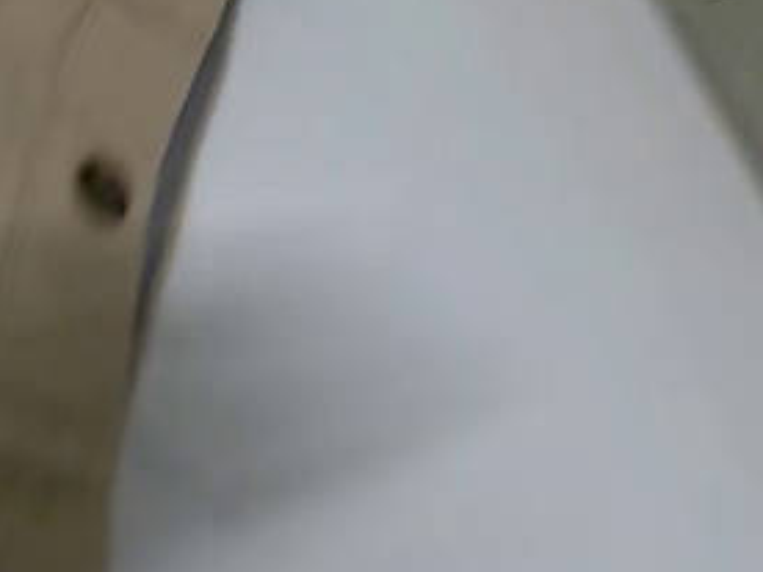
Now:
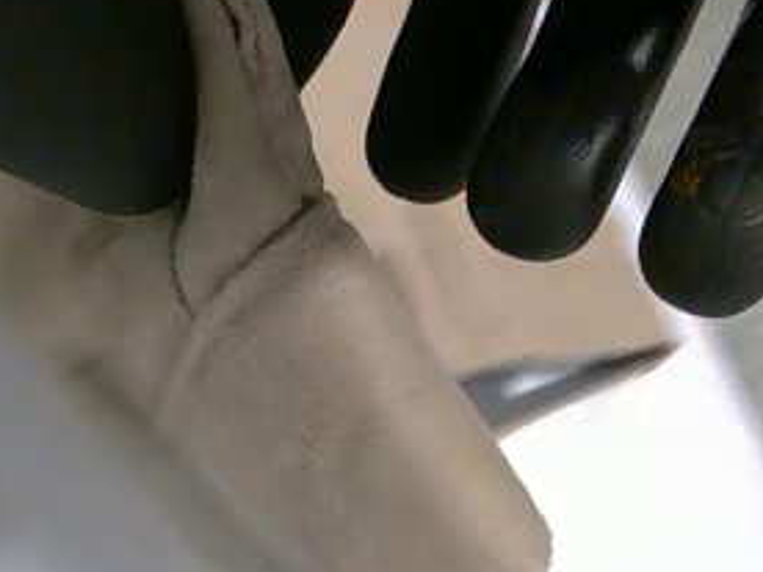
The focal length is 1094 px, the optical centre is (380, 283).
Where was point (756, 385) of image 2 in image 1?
out of view
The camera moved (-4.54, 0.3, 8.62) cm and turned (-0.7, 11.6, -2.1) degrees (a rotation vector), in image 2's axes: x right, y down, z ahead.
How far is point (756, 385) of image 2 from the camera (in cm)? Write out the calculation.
In image 1: out of view, so can't triangulate
Depth ≈ 61.3 cm
